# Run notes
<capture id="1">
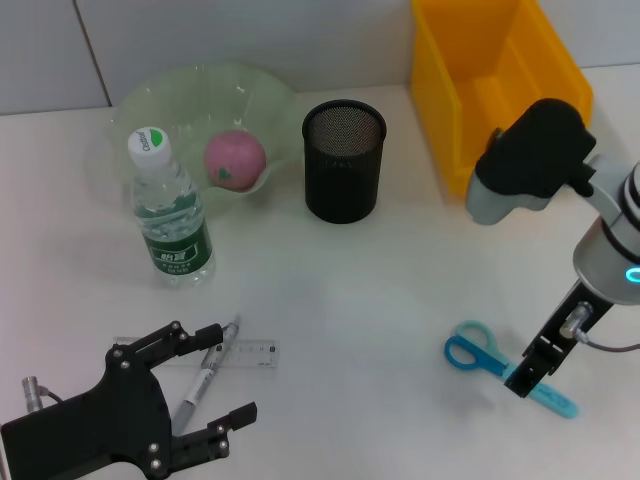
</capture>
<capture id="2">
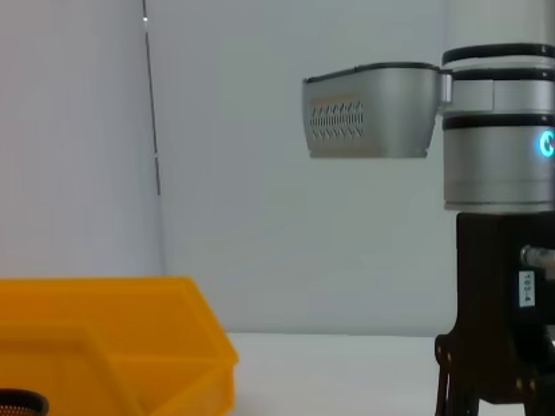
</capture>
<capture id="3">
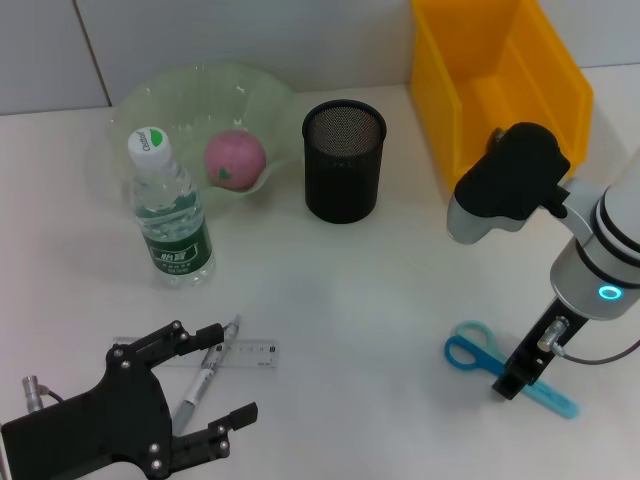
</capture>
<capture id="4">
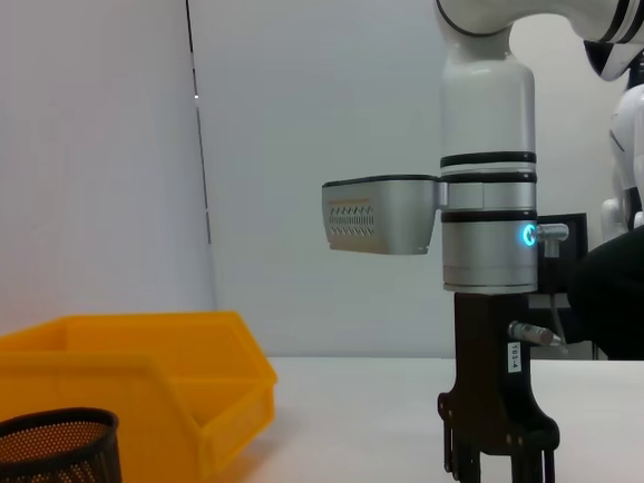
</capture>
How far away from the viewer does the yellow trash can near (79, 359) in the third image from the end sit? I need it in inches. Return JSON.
{"result_in": 19.0}
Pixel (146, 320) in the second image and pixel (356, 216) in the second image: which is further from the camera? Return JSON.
{"result": "pixel (356, 216) in the second image"}
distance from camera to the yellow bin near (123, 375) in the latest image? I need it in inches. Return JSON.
{"result_in": 19.1}
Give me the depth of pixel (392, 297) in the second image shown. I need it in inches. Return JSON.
{"result_in": 33.7}
